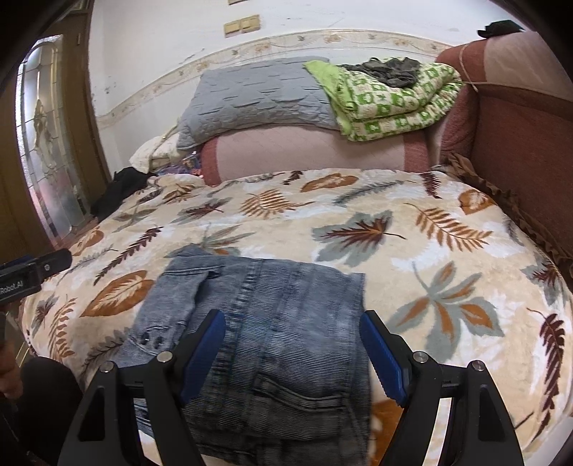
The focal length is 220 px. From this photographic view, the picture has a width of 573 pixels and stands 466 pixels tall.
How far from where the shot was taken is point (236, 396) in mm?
124

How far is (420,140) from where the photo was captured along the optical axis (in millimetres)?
564

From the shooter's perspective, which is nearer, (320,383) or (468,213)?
(320,383)

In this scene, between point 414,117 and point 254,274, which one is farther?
point 414,117

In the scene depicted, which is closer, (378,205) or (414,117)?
(378,205)

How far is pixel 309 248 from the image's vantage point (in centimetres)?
32.7

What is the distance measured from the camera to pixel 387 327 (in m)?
0.195

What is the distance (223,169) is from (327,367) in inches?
28.59

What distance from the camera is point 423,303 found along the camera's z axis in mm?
206

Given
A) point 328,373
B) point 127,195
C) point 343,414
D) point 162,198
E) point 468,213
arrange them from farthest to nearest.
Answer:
point 127,195
point 162,198
point 468,213
point 328,373
point 343,414

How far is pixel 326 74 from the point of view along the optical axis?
0.507m

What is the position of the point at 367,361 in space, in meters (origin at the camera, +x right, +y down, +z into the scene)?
(0.067, 0.093, 0.166)

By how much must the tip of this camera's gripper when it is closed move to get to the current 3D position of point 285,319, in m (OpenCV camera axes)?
(-0.005, 0.018, 0.047)

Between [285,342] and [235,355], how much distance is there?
0.040m

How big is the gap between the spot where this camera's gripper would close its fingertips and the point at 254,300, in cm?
6.7

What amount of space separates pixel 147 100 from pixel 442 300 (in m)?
1.437

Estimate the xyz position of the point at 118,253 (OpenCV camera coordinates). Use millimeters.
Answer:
(-400, 1, 398)

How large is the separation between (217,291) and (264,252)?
15.1cm

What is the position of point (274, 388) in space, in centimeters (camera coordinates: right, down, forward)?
(-1.1, 9.4, 13.2)

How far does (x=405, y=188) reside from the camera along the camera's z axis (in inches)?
17.86

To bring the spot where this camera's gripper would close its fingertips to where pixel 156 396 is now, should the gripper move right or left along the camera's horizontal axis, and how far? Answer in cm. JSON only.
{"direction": "left", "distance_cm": 4.4}

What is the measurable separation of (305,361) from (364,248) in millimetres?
206

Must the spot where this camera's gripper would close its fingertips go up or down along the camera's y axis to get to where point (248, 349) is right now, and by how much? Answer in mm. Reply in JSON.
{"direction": "down", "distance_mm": 37}

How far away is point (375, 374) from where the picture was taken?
15.7 centimetres

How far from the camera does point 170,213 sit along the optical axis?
1.778ft

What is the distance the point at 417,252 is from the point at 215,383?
295mm

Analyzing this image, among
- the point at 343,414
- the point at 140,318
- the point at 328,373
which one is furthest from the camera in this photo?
the point at 140,318
